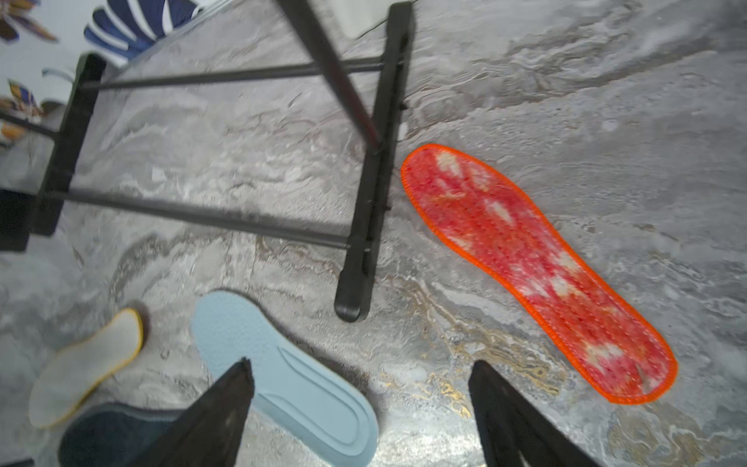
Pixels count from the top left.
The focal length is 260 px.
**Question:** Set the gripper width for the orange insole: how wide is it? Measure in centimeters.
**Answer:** 5.7

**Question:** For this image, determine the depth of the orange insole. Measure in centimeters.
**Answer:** 23.5

